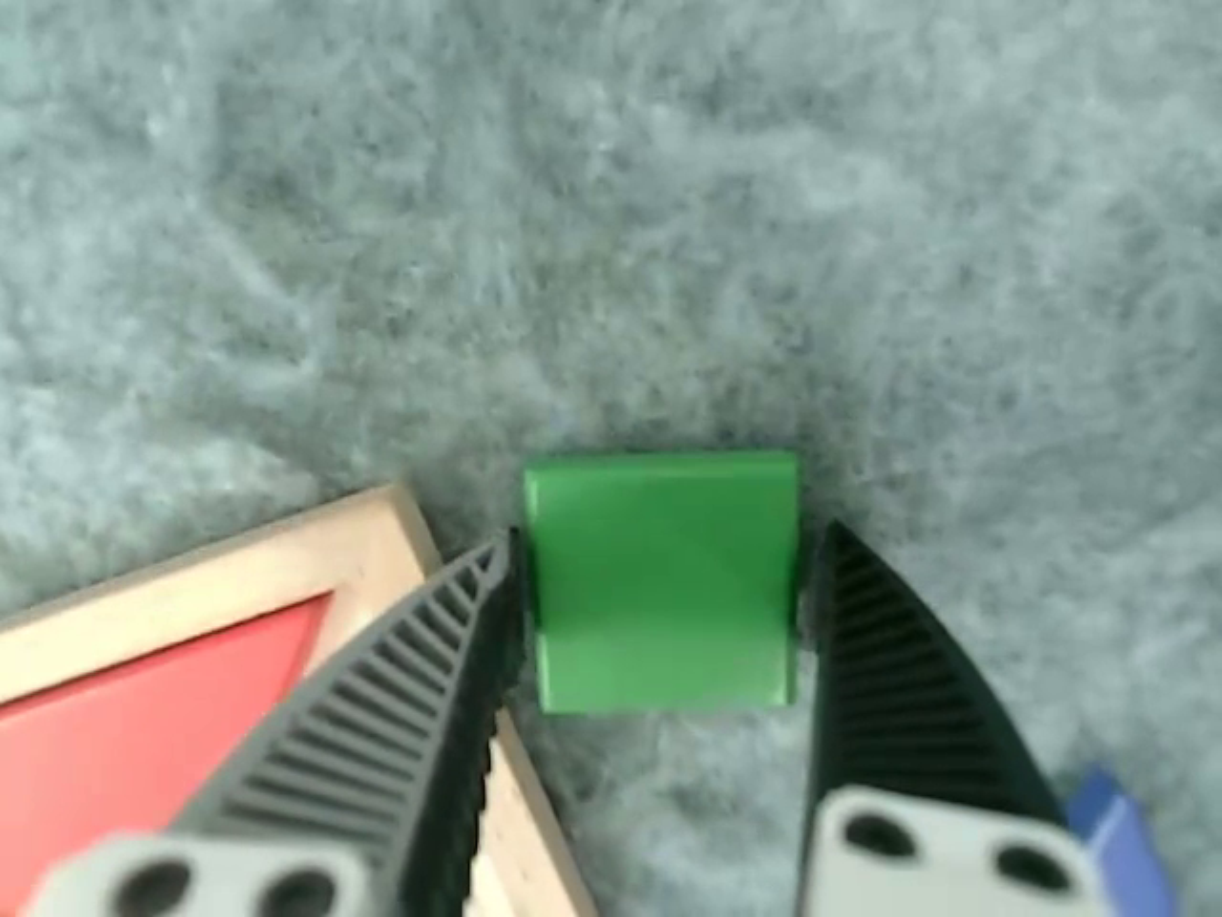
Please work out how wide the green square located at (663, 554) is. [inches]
1.4
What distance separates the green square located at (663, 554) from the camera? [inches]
4.5
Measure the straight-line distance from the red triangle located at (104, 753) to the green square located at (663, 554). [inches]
3.3
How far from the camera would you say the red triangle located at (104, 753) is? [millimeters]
122
